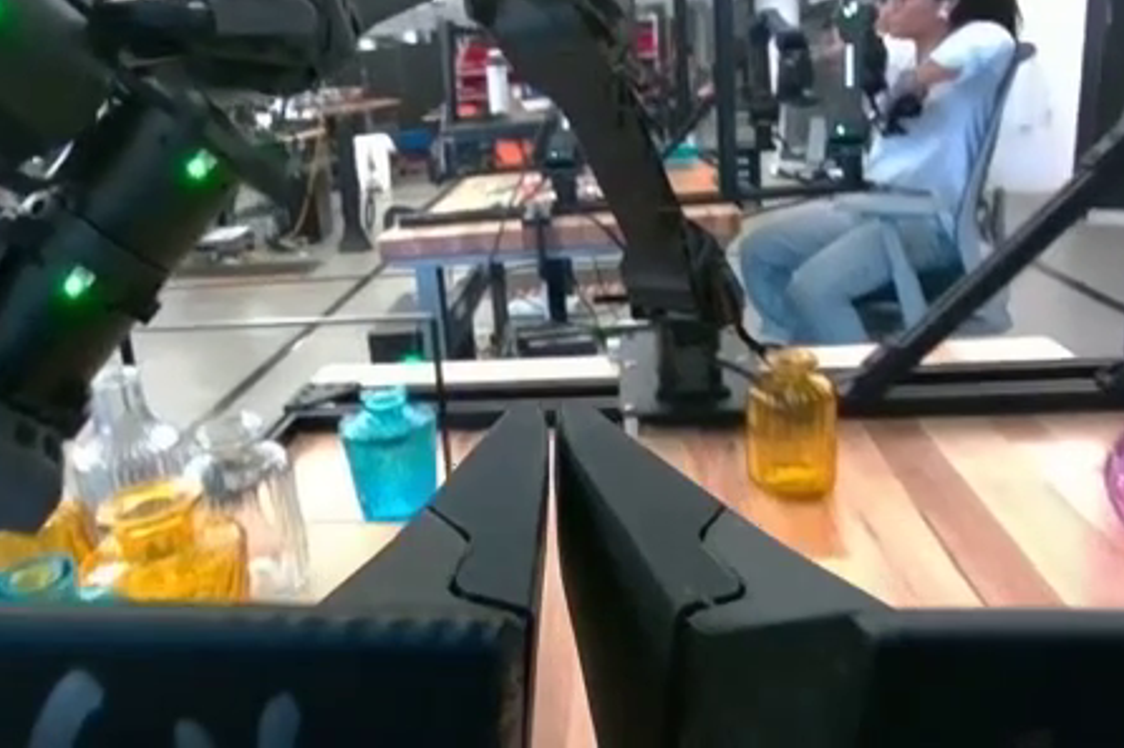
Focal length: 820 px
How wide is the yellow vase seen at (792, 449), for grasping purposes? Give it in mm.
59 mm
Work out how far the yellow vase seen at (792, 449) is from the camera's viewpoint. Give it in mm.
572 mm
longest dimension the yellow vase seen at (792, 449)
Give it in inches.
4.1 in
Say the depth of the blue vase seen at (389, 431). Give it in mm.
569 mm
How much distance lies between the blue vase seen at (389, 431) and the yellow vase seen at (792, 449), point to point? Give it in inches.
11.1 in
